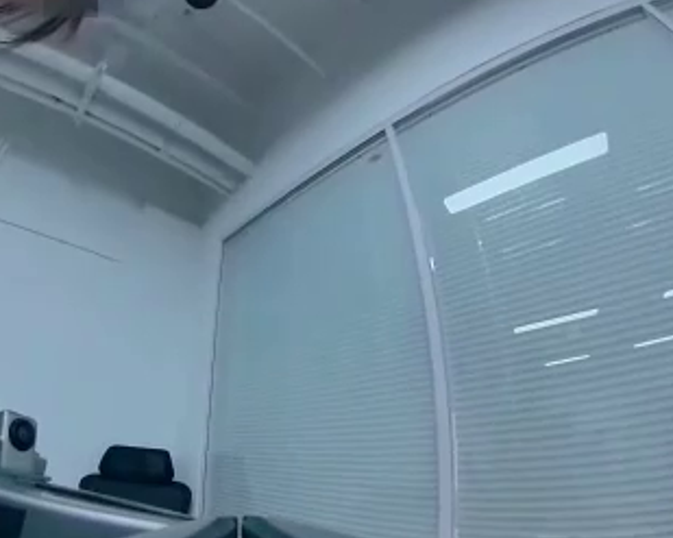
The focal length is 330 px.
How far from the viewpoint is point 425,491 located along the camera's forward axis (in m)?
0.755

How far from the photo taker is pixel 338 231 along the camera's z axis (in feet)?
4.448

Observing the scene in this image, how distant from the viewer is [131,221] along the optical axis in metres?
1.819

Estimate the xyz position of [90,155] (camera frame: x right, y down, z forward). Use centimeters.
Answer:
(-152.7, -83.8, 178.6)

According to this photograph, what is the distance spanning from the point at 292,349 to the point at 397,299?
44.4 centimetres

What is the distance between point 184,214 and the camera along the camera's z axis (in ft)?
7.160

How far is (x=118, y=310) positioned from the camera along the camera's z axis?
149.2cm

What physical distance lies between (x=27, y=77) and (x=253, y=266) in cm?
162.1

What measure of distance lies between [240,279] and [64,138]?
1.561 meters

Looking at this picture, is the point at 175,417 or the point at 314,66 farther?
the point at 314,66

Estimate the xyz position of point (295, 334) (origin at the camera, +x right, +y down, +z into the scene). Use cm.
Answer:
(-15.5, 25.1, 126.9)

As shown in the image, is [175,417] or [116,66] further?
[116,66]

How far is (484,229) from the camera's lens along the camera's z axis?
3.280ft

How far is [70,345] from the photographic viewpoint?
1.209 metres

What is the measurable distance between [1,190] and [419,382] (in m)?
2.186

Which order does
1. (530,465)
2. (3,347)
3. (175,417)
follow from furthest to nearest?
(175,417) > (3,347) > (530,465)

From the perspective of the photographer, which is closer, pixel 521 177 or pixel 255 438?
pixel 521 177

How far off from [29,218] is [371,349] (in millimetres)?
1831

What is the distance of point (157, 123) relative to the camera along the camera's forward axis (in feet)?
5.406

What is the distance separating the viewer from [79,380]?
1.166m

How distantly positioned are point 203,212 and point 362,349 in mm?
1714

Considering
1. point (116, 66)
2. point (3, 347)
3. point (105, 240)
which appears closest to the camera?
point (3, 347)

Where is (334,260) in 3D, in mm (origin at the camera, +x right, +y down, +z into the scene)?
(-7, -34, 1304)
